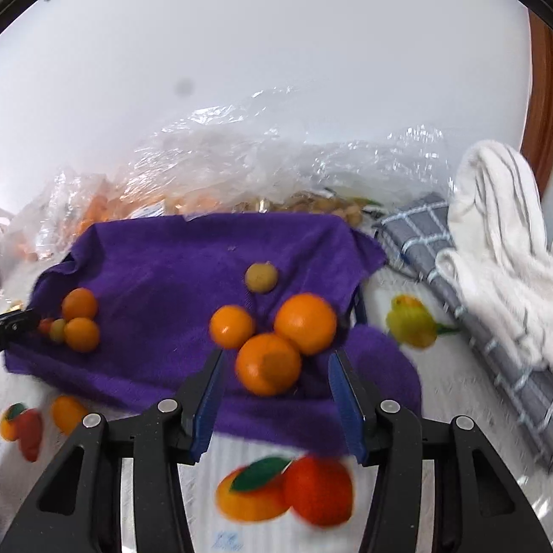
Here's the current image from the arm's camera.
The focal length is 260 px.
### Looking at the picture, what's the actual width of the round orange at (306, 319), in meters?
0.042

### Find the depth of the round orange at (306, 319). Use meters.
0.167

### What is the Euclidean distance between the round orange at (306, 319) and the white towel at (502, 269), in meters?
0.181

